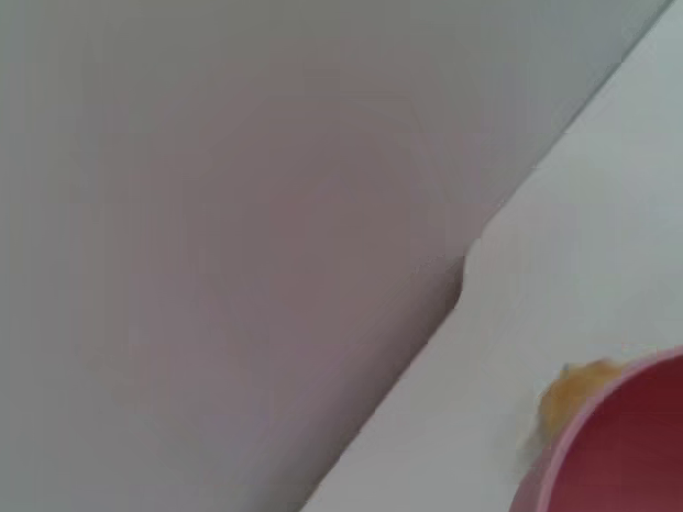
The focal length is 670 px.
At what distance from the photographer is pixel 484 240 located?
1.753ft

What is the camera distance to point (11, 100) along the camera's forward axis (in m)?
0.28

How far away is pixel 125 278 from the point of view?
33.6cm

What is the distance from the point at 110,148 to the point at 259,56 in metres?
0.10

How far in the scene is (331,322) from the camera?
17.57 inches

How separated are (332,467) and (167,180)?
21.9 cm

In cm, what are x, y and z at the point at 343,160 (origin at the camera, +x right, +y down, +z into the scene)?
(0.1, -6.0, 42.1)

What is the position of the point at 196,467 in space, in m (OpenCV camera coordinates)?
(-0.085, 0.124, 0.393)

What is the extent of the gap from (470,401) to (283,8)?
10.30 inches

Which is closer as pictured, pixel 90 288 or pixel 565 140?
pixel 90 288

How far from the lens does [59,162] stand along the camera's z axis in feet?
0.98

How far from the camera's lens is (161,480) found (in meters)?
0.38

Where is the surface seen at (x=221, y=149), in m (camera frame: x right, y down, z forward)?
(-0.064, -0.057, 0.356)

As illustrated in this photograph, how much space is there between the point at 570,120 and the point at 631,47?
11.7 cm

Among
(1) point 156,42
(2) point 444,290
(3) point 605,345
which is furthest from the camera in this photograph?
(2) point 444,290

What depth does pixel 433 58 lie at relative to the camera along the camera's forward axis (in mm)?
456

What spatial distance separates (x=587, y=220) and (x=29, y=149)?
14.97 inches

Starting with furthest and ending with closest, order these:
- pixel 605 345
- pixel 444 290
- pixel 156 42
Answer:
pixel 444 290
pixel 605 345
pixel 156 42

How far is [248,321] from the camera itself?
39.7 cm

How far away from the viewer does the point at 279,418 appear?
431 mm

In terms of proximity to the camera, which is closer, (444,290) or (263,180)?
(263,180)

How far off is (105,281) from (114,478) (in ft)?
0.36
